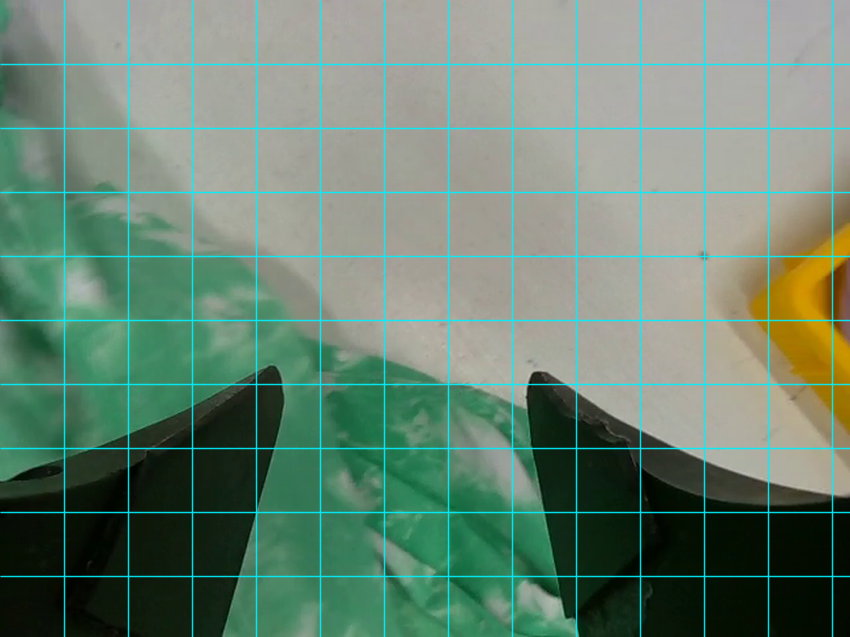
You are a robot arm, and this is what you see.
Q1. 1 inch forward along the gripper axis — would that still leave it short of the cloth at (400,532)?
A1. No.

